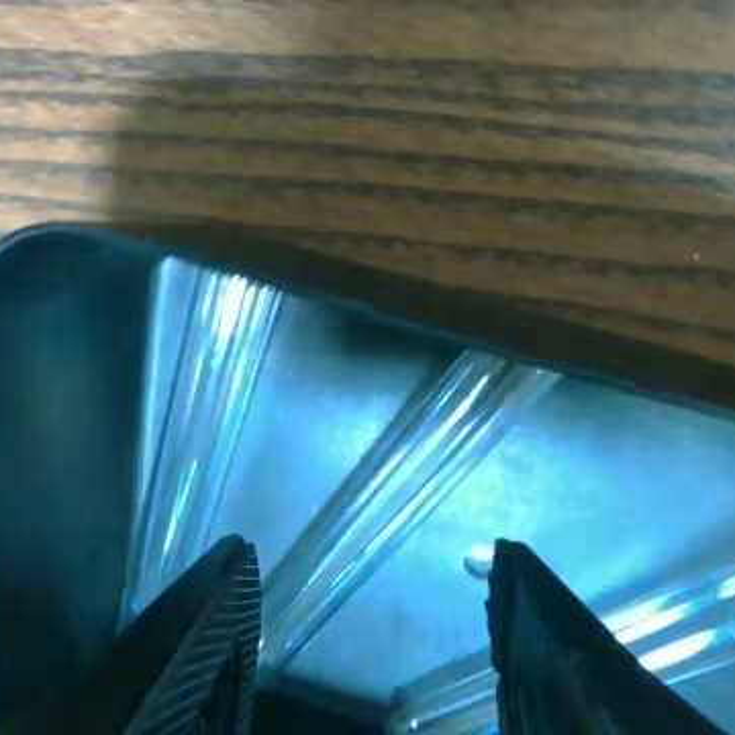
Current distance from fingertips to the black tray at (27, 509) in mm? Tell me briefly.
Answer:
approx 74 millimeters
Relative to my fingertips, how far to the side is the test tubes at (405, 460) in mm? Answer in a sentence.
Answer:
That's 6 millimeters right.
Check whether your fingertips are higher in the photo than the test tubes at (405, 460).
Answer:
No.
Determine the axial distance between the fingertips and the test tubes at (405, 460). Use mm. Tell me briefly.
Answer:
47 millimeters from the fingertips.
